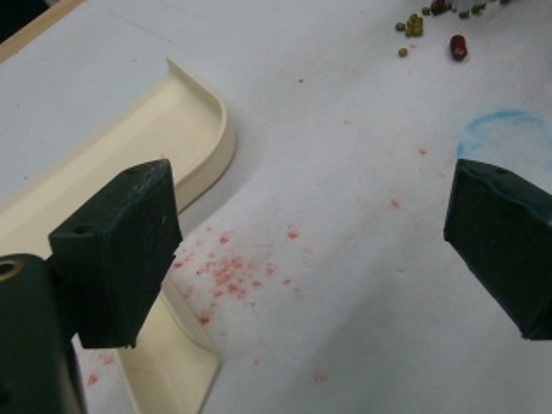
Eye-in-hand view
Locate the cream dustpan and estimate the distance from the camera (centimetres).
<142, 145>, 22.3 cm
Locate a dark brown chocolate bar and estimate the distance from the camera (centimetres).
There isn't a dark brown chocolate bar in this view.
